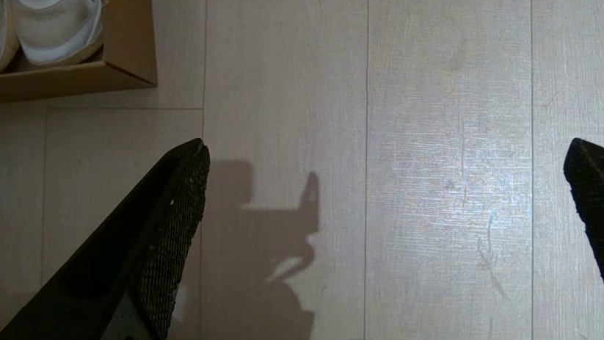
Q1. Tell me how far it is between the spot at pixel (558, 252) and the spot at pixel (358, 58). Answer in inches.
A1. 14.3

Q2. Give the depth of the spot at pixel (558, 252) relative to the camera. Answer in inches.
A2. 22.9

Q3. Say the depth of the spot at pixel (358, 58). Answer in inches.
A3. 24.0

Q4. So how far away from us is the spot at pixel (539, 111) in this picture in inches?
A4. 23.0

